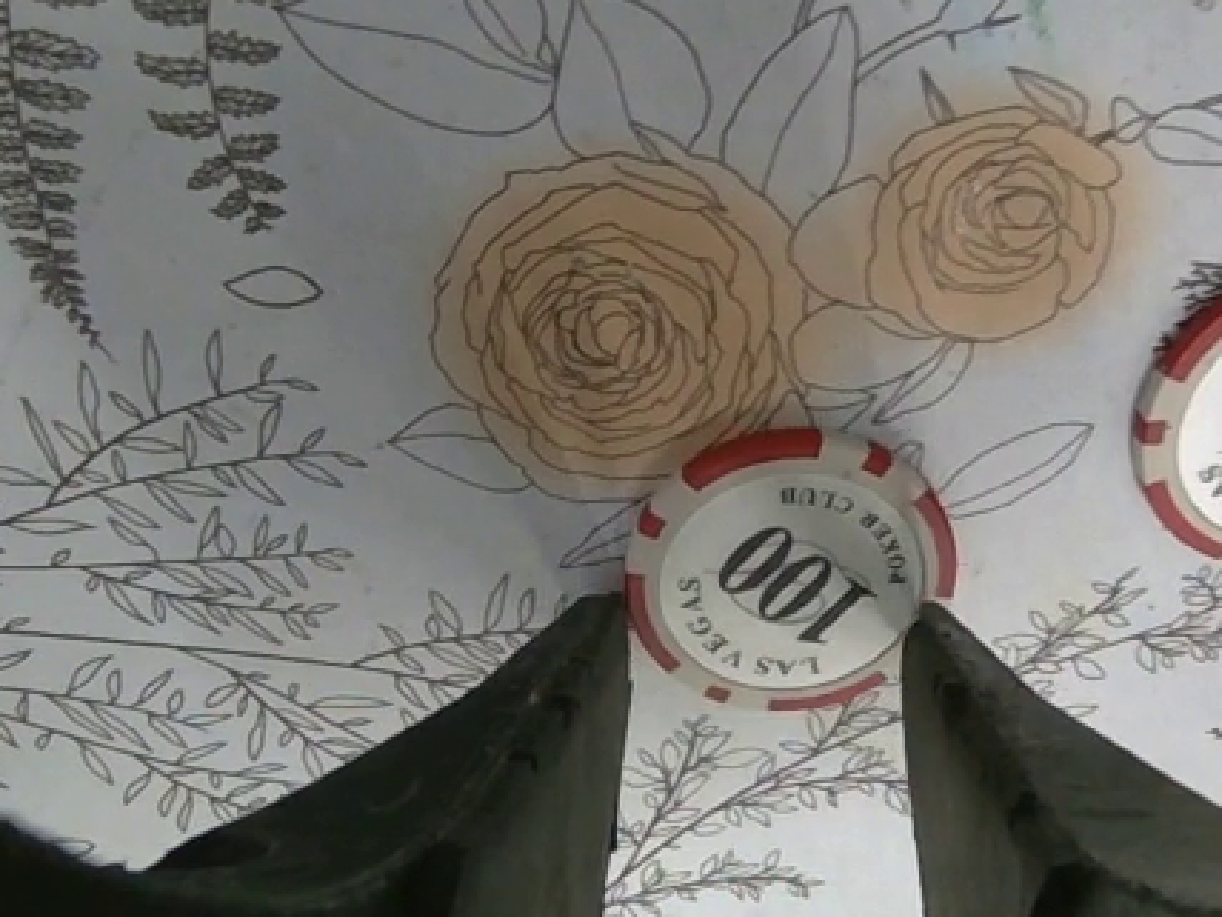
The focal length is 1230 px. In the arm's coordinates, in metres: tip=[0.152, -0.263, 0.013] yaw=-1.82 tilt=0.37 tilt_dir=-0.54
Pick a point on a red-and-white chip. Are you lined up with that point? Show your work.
Red-and-white chip: pixel (792, 552)
Spot straight below the gripper: (757, 613)
Offset right in the picture: about 0.005 m
Offset up in the picture: about 0.009 m
Picture right, in the arm's axes = (cos(yaw), sin(yaw)) = (cos(-1.82), sin(-1.82)) = (-0.247, -0.969)
Picture up, in the arm's axes = (-sin(yaw), cos(yaw)) = (0.969, -0.247)
Move = offset right * picture right + offset up * picture up = 0.005 * (-0.247, -0.969) + 0.009 * (0.969, -0.247) = (0.007, -0.007) m
New position = tip + move = (0.152, -0.263) + (0.007, -0.007) = (0.159, -0.270) m
Distance to move = sqrt(0.007^2 + (-0.007)^2) = 0.010 m
Lined up (within 0.02 m)? 0.010 < 0.02, so yes
